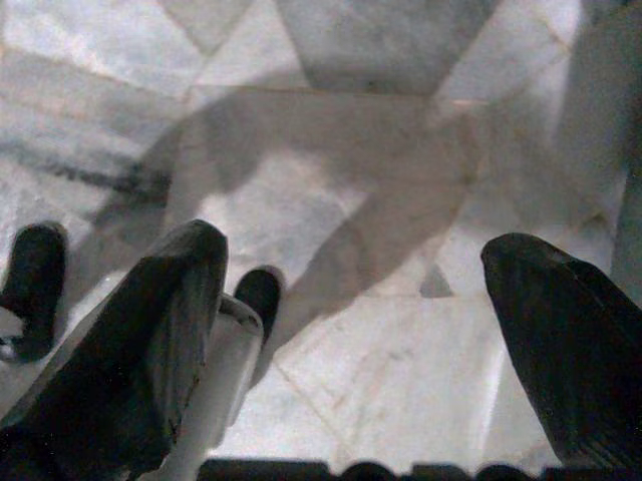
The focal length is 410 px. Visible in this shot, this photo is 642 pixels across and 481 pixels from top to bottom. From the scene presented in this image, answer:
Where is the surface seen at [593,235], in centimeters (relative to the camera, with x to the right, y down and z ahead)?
(42.1, -0.1, 62.3)

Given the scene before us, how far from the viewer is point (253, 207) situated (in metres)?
0.597

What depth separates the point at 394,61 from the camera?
60.4cm

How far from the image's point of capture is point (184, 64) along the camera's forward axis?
1.937ft

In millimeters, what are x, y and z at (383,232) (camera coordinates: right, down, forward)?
(94, -6, 609)

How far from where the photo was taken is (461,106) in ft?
2.002

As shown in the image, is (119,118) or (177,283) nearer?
(177,283)

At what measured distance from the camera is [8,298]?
502 millimetres

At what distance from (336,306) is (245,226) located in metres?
0.179

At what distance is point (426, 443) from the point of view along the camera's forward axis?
61.3 cm

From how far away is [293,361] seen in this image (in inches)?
23.87

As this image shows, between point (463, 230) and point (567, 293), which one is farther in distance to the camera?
point (463, 230)

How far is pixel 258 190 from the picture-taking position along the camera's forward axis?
597mm

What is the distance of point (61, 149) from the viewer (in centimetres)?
57.7

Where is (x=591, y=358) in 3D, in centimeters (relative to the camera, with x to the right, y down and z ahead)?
(4.4, 2.0, 6.6)

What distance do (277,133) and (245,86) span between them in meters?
0.084

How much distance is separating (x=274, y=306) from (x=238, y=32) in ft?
1.328

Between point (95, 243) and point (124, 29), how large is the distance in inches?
12.34

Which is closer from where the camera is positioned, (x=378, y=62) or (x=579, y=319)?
(x=579, y=319)

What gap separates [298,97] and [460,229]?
31.4cm

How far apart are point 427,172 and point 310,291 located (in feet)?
0.818
